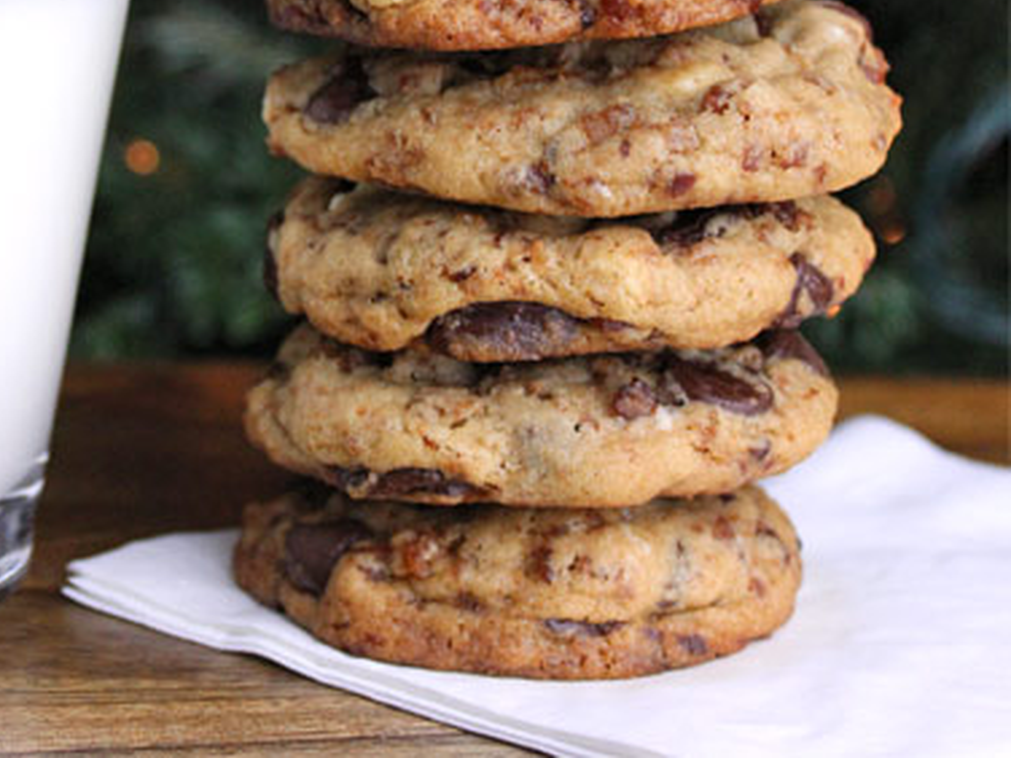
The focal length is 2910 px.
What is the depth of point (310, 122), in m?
0.37
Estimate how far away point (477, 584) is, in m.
0.37
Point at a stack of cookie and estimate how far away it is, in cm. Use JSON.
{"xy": [557, 167], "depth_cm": 35.1}
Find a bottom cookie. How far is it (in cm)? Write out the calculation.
Location: (525, 579)
Endpoints: (235, 573), (794, 590)
Apparent size = sqrt((794 - 235)^2 + (590 - 573)^2) = 559 px
Actual size: about 7.1 cm
Depth = focal length * actual size / apparent size = 2910 * 7.1 / 559 = 37.0 cm
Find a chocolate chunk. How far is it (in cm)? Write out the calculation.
Location: (504, 331)
Endpoints: (428, 331), (579, 329)
Apparent size = sqrt((579 - 428)^2 + (331 - 329)^2) = 151 px
Actual size: about 1.8 cm
Depth = focal length * actual size / apparent size = 2910 * 1.8 / 151 = 34.7 cm
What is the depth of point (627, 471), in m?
0.36
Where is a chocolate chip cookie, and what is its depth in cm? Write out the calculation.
Location: (603, 116)
Endpoints: (270, 133), (899, 106)
Apparent size = sqrt((899 - 270)^2 + (133 - 106)^2) = 630 px
Actual size: about 7.7 cm
Depth = focal length * actual size / apparent size = 2910 * 7.7 / 630 = 35.6 cm
